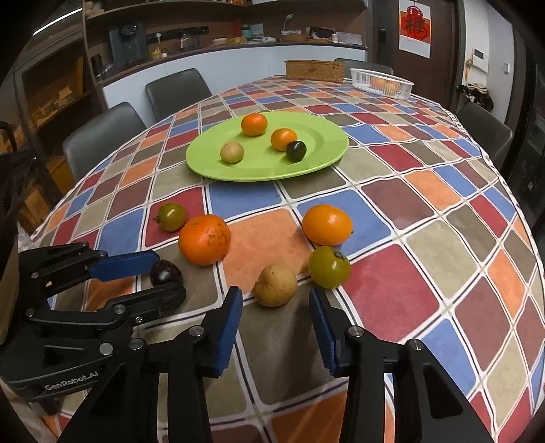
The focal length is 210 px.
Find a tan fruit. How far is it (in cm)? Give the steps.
Location: (275, 285)
Edge pixels: (255, 298), (294, 272)
Size in pixels = sqrt((294 - 255)^2 + (298 - 272)^2) = 47 px
Physical size: about 2.9 cm
Depth = focal length * physical size / size in pixels = 210 * 2.9 / 47 = 13.0 cm
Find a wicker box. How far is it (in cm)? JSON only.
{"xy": [314, 71], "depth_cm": 68.2}
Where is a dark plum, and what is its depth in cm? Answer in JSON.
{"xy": [165, 273], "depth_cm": 13.0}
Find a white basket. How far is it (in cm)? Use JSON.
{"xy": [380, 82], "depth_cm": 50.7}
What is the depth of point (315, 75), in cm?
69.6
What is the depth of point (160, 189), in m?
0.234
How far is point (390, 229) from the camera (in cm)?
16.8
